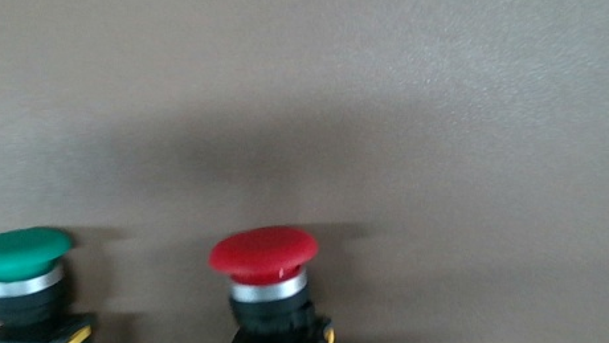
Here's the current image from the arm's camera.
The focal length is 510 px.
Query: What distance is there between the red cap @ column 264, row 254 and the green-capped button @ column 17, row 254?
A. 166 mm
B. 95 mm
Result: B
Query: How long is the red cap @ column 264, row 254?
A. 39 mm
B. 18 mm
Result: A
